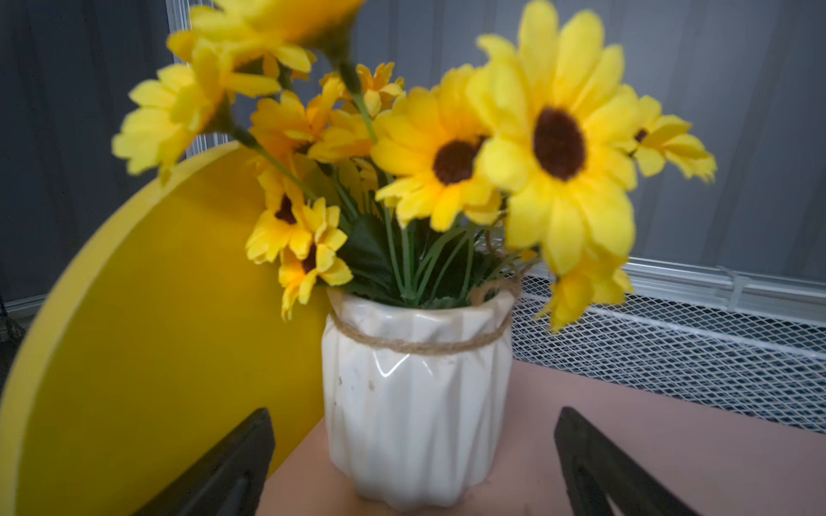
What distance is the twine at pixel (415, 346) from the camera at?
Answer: Approx. 3.8 inches
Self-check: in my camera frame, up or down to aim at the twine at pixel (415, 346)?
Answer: Up
